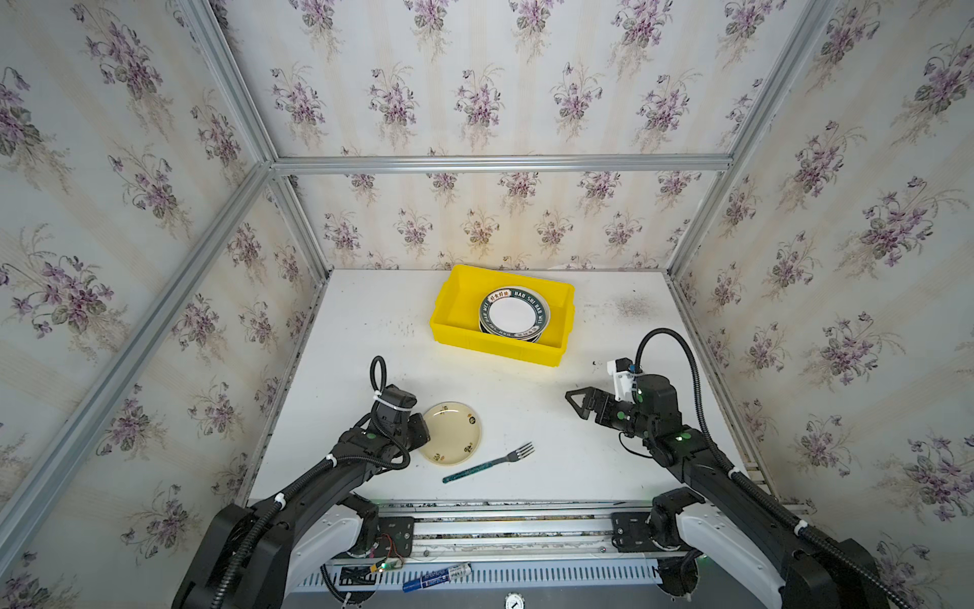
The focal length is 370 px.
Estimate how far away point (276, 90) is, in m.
0.891
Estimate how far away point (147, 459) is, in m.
0.624
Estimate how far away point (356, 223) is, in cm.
115.9
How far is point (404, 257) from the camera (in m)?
1.230
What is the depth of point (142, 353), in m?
0.574
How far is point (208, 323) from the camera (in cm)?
77.2
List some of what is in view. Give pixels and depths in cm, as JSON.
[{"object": "green text-rimmed white plate", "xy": [523, 313], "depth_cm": 105.1}, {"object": "yellow plastic bin", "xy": [454, 320], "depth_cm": 111.9}]
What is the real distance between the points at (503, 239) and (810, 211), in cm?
76.3
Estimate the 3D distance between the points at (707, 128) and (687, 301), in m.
0.534
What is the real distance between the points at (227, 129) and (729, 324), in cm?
135.0
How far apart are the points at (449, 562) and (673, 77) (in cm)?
116.1
